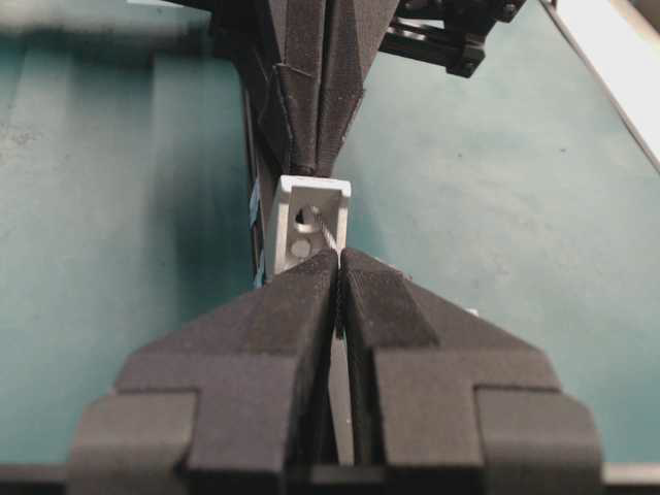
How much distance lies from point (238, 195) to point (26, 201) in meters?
0.076

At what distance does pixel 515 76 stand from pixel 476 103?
0.145 feet

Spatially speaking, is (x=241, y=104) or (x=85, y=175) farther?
(x=241, y=104)

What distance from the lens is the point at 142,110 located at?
10.86 inches

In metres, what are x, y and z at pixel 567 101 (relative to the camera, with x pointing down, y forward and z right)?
(-0.078, 0.359, 0.137)

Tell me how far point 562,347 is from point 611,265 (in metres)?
0.194

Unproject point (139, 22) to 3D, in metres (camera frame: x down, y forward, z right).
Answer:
(-0.108, 0.321, -0.088)

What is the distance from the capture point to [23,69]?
27.7 cm

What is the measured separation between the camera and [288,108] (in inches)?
6.65

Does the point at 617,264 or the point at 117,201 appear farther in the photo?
the point at 617,264

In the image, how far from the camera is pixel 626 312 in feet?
0.842

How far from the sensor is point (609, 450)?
87 mm

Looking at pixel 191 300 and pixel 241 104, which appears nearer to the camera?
pixel 191 300

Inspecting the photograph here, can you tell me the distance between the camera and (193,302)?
0.214m

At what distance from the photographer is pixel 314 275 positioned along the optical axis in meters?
0.109

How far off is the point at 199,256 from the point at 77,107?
92 mm

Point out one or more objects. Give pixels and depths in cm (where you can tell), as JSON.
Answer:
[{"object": "thin wire", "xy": [327, 237]}, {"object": "fitting", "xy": [311, 221], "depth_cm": 18.1}]

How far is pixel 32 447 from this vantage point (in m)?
0.093
